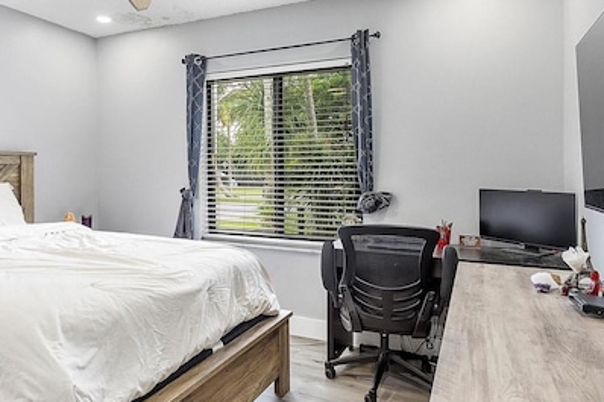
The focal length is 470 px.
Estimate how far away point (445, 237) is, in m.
3.140
